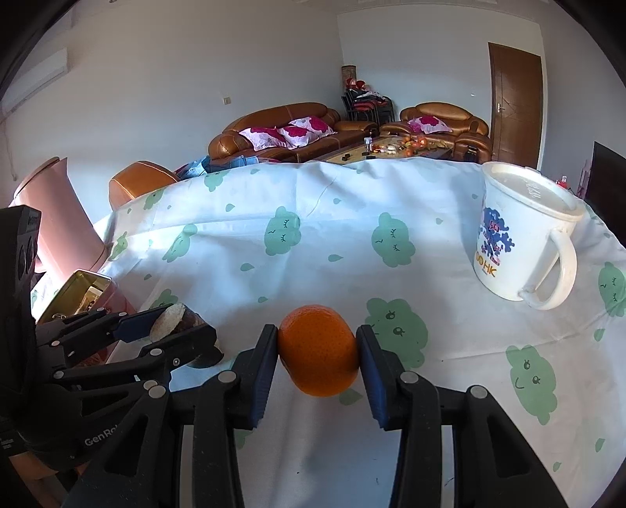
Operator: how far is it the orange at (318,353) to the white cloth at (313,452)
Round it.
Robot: About 0.06 m.
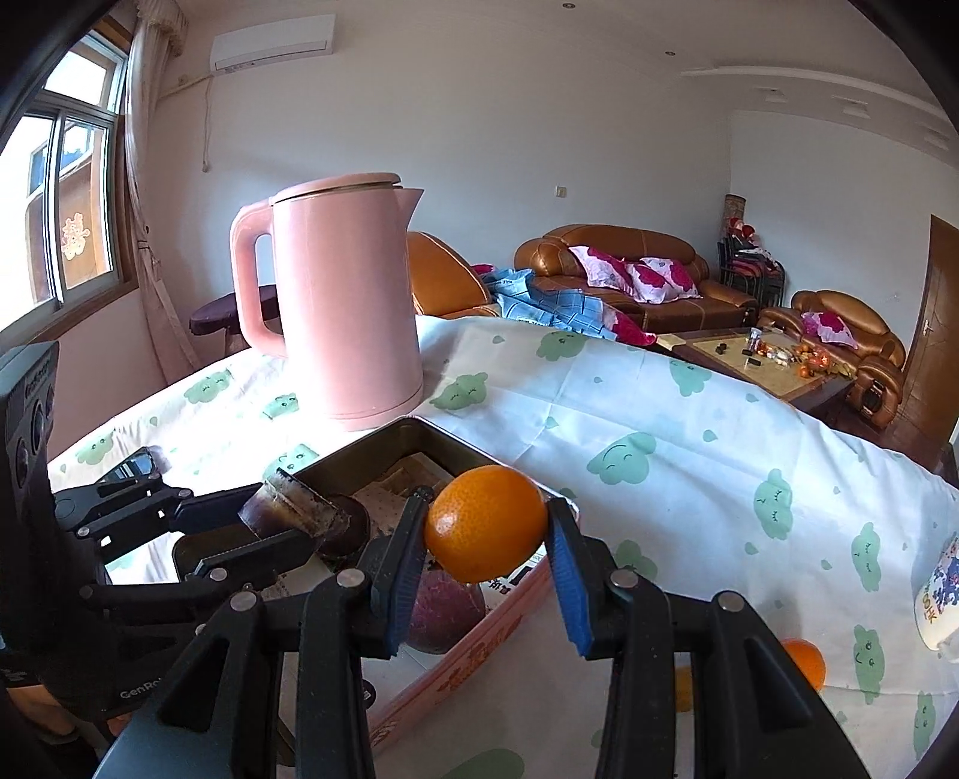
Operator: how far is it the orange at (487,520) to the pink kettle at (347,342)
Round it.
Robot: About 0.25 m.
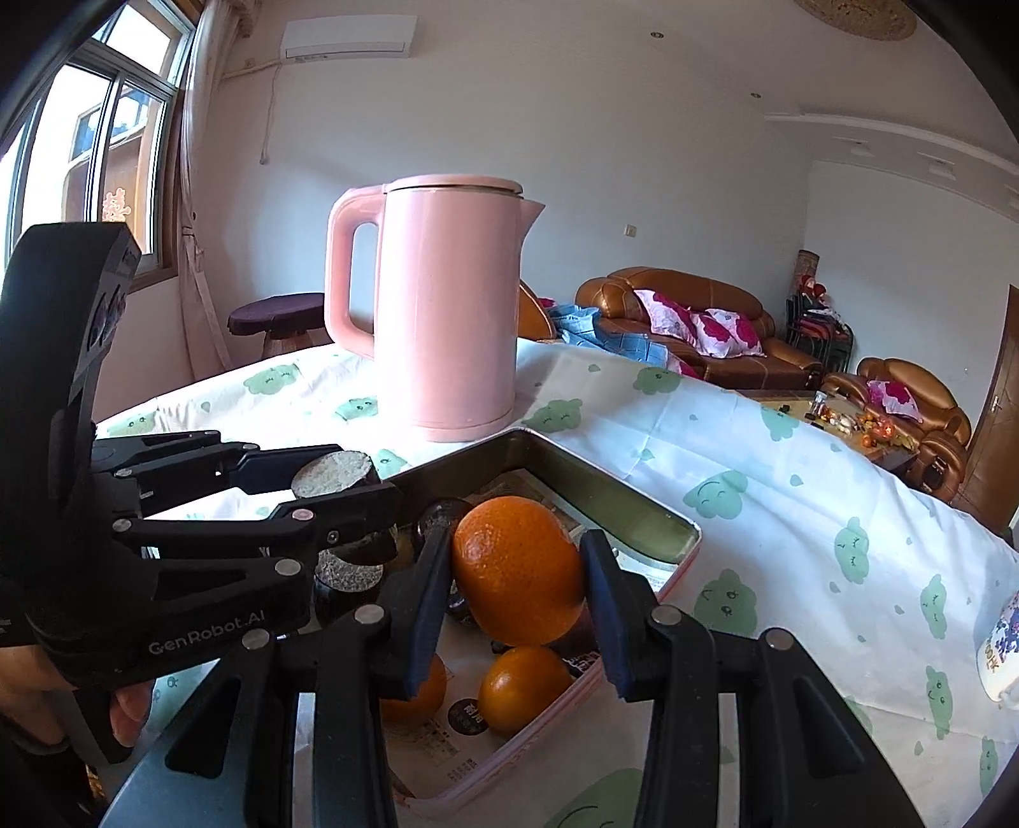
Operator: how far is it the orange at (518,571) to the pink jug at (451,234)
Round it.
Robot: About 0.26 m.
